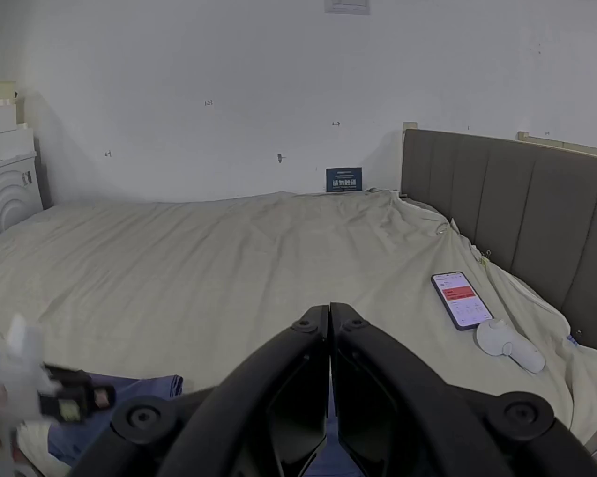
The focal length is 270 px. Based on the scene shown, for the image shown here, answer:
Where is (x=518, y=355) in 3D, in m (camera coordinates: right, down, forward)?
(0.326, 0.202, 0.295)

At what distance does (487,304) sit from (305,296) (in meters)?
0.363

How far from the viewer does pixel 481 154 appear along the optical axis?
20.96 inches

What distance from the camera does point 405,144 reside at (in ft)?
3.516

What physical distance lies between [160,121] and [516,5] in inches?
86.53

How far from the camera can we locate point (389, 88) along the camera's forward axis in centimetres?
107.2

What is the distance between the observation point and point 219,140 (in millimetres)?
1179

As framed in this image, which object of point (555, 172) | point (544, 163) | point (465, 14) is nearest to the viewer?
point (555, 172)

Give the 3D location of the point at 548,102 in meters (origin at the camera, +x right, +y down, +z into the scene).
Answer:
(1.606, -0.813, 1.028)

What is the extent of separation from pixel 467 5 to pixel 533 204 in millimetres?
1346

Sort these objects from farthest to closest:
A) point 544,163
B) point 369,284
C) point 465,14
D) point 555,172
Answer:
1. point 465,14
2. point 369,284
3. point 544,163
4. point 555,172

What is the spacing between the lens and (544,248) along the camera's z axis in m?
0.352

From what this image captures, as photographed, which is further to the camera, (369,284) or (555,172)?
(369,284)

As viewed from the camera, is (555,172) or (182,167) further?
(182,167)

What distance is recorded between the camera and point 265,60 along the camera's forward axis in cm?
102.6

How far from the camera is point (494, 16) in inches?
33.07

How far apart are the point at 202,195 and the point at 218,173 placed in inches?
5.50

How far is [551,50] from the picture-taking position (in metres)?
0.864

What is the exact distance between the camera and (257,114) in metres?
1.132

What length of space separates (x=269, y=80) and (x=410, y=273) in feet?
3.353

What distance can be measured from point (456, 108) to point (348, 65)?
0.619 metres

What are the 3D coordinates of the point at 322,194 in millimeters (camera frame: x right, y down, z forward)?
(110, -203, 1207)

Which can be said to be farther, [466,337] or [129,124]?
[129,124]
